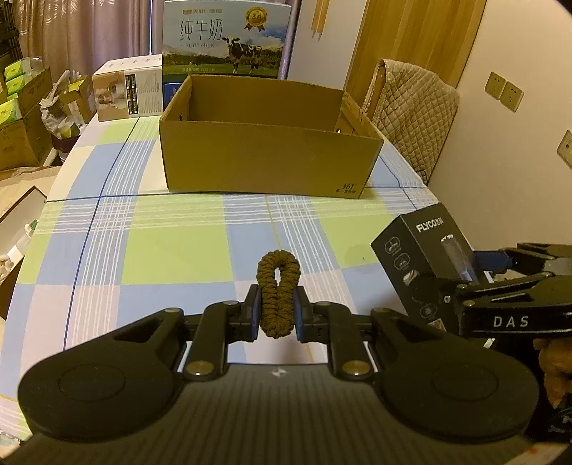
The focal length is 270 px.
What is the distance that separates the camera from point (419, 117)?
0.845 metres

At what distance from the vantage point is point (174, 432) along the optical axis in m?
0.037

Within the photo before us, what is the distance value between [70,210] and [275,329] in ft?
1.370

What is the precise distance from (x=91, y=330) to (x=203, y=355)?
0.915 feet

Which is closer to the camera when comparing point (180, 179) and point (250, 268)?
point (250, 268)

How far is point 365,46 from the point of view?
0.685 metres

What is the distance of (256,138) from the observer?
358mm

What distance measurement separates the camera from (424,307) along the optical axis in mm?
171

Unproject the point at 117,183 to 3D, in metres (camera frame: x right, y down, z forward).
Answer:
(-0.287, -0.078, 0.407)

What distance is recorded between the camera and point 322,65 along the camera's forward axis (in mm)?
954

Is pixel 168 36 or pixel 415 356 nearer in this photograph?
pixel 415 356

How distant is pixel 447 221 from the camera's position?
0.670 feet

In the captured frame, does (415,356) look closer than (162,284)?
Yes

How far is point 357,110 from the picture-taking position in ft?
1.507

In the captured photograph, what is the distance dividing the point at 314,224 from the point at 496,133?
848 mm

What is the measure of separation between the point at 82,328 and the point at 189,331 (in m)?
0.261

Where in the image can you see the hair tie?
[278, 293]

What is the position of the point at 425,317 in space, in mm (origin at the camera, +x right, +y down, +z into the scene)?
(110, 68, 171)
